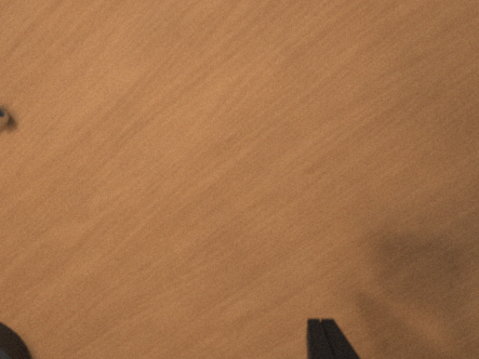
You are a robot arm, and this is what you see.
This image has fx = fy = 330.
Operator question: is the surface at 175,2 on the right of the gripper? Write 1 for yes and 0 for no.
0
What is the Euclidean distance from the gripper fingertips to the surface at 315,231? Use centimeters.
14.3 cm
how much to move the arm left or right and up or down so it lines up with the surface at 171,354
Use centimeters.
Left: 8.5 cm and down: 15.5 cm
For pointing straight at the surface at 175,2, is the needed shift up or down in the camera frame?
Up
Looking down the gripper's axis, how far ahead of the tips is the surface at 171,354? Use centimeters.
13.8 cm
